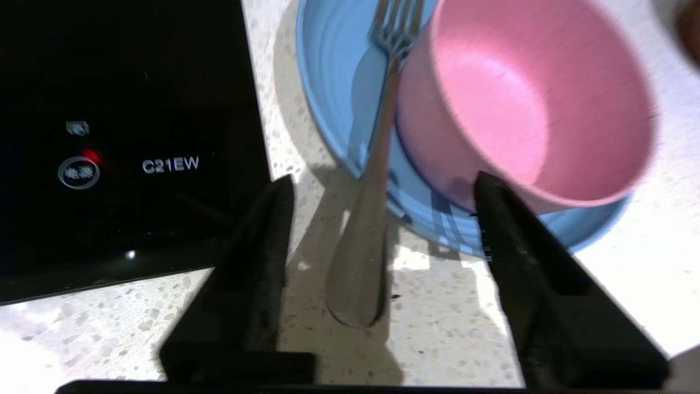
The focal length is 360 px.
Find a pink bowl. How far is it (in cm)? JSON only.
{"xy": [526, 100], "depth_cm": 20.7}
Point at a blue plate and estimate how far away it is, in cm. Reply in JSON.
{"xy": [341, 61], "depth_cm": 18.2}
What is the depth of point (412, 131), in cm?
15.8
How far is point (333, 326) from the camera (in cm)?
15.1
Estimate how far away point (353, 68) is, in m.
0.186
